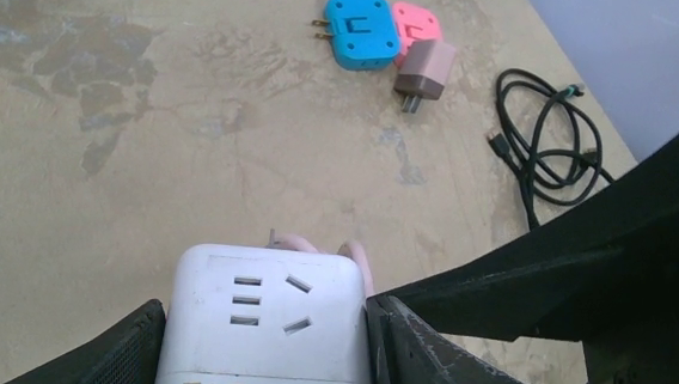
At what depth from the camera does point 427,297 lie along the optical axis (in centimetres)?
16.7

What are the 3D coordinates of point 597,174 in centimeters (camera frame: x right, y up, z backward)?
(27.2, 1.8, -56.5)

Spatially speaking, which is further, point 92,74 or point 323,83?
point 323,83

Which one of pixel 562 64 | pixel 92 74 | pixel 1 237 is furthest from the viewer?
pixel 562 64

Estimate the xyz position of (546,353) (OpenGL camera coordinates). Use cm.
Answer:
(17.9, -14.1, -45.0)

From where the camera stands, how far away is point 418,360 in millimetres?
103

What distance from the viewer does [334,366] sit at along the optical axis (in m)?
0.128

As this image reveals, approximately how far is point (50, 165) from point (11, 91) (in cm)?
4.9

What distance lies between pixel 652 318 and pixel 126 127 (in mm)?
286

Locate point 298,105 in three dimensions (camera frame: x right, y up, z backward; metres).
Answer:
(-0.032, 0.065, -0.395)

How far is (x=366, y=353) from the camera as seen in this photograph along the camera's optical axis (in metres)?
0.134

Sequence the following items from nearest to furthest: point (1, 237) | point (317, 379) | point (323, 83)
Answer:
point (317, 379) → point (1, 237) → point (323, 83)

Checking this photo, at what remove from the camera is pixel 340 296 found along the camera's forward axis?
14.4 cm

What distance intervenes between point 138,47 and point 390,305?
0.279m

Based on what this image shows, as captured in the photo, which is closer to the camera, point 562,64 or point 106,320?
point 106,320

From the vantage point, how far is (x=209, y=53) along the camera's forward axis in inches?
14.49

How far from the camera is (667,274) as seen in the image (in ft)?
0.489

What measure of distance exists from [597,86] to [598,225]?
645mm

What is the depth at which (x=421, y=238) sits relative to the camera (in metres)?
0.416

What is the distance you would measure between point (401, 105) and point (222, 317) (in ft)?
1.166

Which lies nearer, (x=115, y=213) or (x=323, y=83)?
(x=115, y=213)

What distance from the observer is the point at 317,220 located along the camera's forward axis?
0.367 m

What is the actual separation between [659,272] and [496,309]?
46 millimetres
